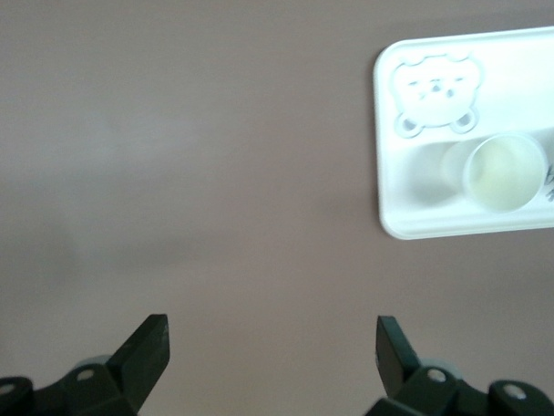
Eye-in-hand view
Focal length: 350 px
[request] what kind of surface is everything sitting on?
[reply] It's a plain, smooth greyish-beige surface with a slight sheen.
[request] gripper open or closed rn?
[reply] It's open, with the two black fingers spread well apart.
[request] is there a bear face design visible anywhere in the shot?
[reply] Yes, there's a raised bear face in view.
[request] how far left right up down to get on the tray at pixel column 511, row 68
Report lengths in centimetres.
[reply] right by 25.0 cm, up by 18.8 cm
